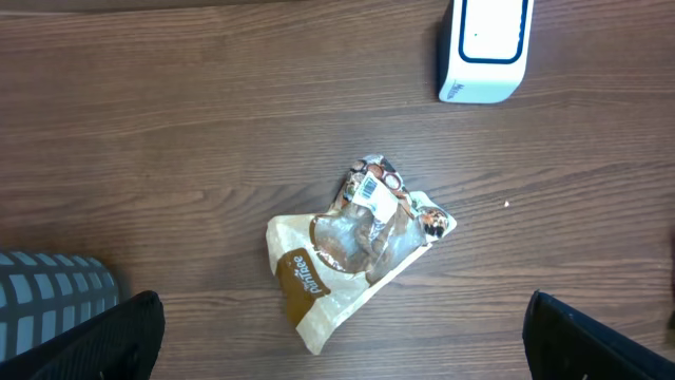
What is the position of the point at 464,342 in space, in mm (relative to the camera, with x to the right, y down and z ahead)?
(149, 179, 404)

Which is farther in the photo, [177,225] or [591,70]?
[591,70]

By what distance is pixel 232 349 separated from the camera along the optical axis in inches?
15.82

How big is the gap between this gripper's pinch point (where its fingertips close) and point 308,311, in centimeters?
29.2

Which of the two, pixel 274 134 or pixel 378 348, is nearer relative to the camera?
pixel 378 348

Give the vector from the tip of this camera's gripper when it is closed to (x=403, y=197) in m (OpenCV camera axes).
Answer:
(0.075, -0.027, 0.300)

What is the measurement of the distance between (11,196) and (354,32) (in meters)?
0.488

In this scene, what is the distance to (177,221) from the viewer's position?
0.423 m

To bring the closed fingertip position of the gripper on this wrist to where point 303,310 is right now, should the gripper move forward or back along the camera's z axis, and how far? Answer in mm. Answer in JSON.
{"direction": "forward", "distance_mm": 275}

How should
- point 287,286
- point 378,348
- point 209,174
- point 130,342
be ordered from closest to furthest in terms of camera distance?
point 130,342, point 287,286, point 378,348, point 209,174

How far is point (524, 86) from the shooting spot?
44.9cm

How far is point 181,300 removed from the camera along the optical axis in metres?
0.409

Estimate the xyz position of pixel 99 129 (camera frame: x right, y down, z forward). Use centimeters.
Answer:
(-31.0, -8.1, 43.9)

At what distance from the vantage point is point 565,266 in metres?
0.416

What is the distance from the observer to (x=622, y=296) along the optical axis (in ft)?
1.349

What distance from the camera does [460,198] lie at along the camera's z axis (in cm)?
42.8

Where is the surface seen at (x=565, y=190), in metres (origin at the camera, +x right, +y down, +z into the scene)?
(0.287, -0.002, 0.429)

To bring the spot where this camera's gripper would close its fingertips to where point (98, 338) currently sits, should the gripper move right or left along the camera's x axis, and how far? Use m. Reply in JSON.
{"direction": "left", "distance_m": 0.048}

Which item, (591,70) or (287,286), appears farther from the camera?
(591,70)

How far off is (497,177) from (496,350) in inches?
8.21

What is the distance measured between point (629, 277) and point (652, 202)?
3.96 inches

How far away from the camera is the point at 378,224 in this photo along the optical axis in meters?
0.381

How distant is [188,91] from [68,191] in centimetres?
19.6

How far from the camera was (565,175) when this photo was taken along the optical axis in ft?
1.418

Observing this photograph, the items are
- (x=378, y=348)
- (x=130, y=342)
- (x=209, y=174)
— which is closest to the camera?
(x=130, y=342)

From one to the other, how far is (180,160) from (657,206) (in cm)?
60.5

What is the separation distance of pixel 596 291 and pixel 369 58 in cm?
40.6
